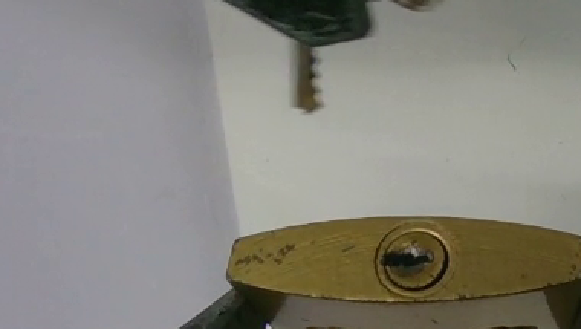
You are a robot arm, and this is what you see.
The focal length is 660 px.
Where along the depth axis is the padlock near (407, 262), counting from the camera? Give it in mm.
119mm
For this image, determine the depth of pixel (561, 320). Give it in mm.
117mm
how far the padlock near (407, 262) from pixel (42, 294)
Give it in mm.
611mm
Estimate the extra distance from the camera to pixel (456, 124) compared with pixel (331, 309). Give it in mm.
262mm
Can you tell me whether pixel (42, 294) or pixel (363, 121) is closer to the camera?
pixel (363, 121)
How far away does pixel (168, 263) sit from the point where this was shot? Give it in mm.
717mm
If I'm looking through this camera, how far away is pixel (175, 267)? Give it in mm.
720mm
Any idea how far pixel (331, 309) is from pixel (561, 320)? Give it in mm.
44mm
